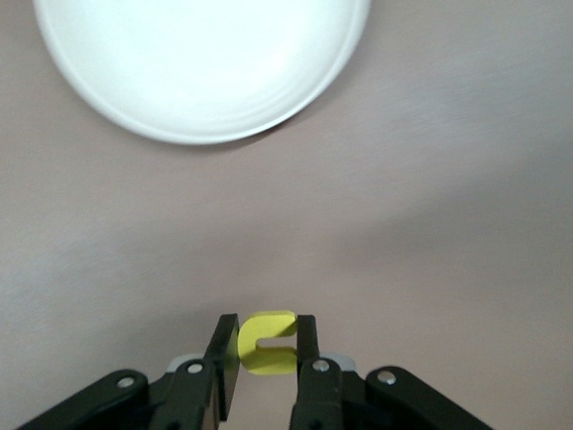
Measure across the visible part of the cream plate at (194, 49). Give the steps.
Real size ≈ 18.5 cm
Edges: (49, 49), (353, 49)
Size in the image = 353 - 49 = 304 px
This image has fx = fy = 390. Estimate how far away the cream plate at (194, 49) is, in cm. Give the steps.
Distance from the camera = focal length * real size / size in the image = 390 * 18.5 / 304 = 23.7 cm
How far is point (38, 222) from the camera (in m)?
0.254
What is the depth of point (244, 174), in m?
0.254
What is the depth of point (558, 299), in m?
0.258
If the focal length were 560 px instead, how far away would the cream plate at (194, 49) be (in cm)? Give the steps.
Distance from the camera = focal length * real size / size in the image = 560 * 18.5 / 304 = 34.1 cm
